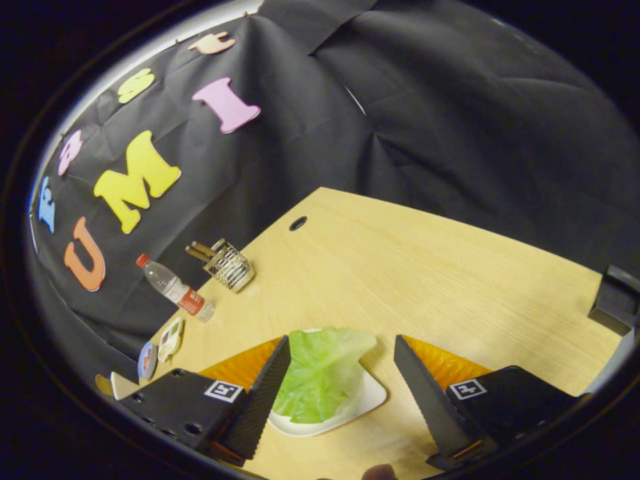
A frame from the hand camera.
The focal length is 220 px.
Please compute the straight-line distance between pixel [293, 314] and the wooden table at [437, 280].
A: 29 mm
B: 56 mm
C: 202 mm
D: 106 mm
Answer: C
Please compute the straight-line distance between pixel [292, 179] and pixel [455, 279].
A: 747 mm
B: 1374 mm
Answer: A
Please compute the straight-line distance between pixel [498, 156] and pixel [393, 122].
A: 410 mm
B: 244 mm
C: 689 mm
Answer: A
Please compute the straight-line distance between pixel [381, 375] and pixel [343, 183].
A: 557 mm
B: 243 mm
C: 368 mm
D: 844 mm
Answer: D
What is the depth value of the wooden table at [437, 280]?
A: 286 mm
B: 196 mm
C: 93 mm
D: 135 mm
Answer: B
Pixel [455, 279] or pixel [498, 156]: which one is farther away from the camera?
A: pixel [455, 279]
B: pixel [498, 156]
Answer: B
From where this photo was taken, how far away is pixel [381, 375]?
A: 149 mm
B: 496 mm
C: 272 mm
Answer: A
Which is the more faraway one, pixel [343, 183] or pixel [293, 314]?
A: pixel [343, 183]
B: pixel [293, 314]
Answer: A
